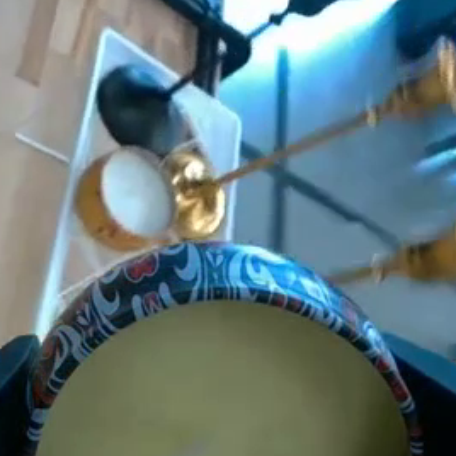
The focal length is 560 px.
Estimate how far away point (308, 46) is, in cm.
256.6
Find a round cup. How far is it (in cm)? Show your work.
Location: (216, 426)
Edge pixels: (31, 410), (414, 410)
Size in pixels = 414 - 31 = 383 px
Actual size ≈ 5.8 cm
Depth = focal length * actual size / size in pixels = 560 * 5.8 / 383 = 8.5 cm
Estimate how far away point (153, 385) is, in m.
0.083
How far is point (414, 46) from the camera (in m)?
3.140
